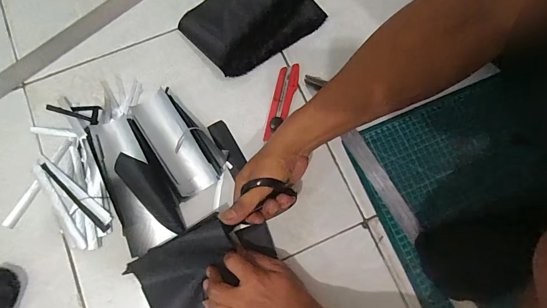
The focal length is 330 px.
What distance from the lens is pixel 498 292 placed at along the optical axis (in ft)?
1.559

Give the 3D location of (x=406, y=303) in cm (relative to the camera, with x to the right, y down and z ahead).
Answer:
(17.8, 20.1, 47.9)

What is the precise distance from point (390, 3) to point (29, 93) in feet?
1.994

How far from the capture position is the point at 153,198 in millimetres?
463

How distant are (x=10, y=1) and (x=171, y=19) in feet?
0.872

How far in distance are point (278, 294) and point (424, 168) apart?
283 millimetres

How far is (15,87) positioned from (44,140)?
0.101 metres

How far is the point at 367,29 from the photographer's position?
1.835ft

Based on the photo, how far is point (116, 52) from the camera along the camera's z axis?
51.5 centimetres

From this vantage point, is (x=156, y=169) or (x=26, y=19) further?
(x=26, y=19)

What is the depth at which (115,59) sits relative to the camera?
1.679 feet

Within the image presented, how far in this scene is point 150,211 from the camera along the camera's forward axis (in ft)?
1.528

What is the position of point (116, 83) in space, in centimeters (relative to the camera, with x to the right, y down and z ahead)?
(-24.7, -11.0, 50.5)

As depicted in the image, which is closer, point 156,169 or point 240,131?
point 156,169

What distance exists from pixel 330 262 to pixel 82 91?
45.0 cm

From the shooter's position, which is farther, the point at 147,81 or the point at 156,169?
the point at 147,81

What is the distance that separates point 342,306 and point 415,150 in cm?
24.8

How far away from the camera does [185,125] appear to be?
48.0cm

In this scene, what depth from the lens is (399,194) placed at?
504 mm

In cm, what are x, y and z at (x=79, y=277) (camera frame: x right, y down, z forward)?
(-26.5, 16.7, 45.6)

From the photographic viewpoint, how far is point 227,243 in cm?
43.0
